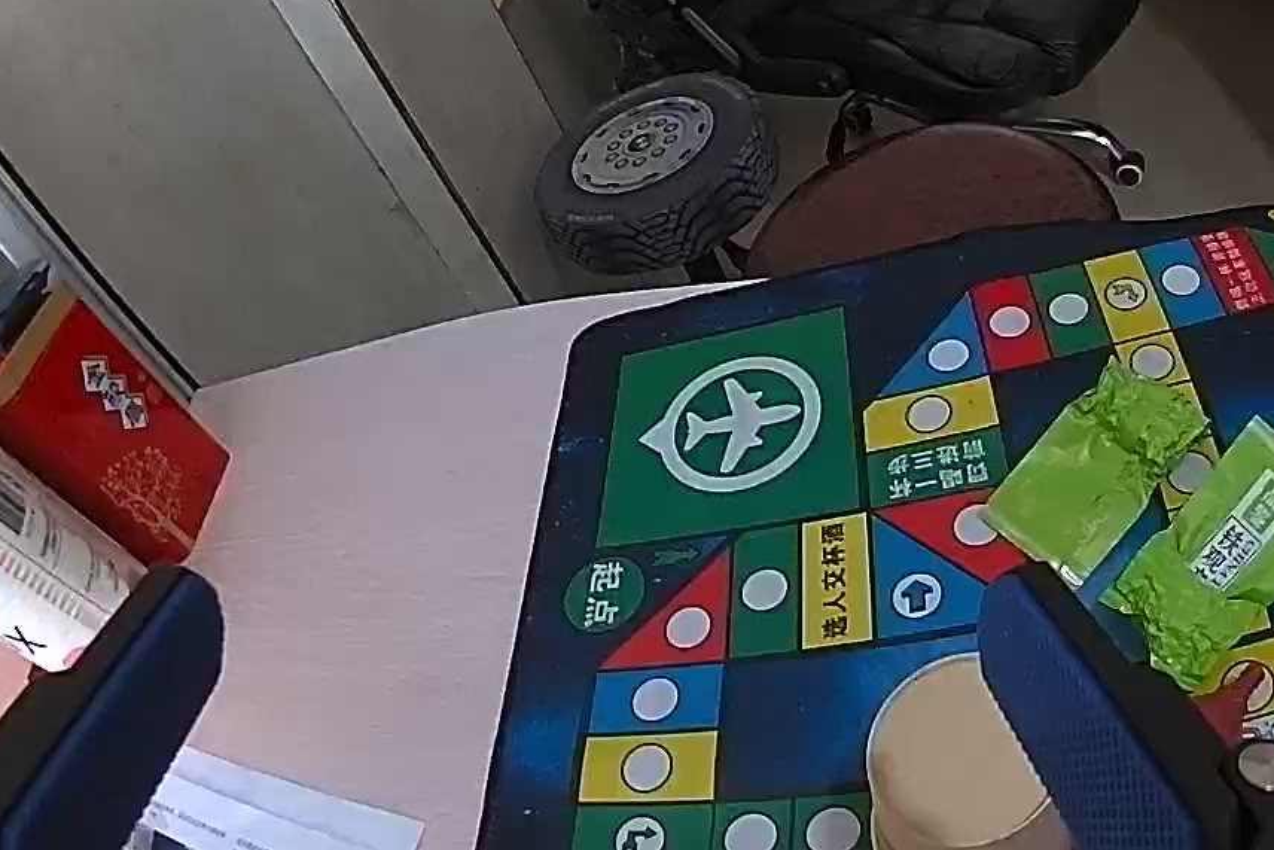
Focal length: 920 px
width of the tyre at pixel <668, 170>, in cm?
Maybe 30.3 cm.
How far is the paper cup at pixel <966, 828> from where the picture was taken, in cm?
About 18.6 cm.
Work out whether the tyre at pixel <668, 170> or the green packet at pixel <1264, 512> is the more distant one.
That's the tyre.
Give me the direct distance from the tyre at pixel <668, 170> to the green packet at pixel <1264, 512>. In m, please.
Roughly 0.898 m.
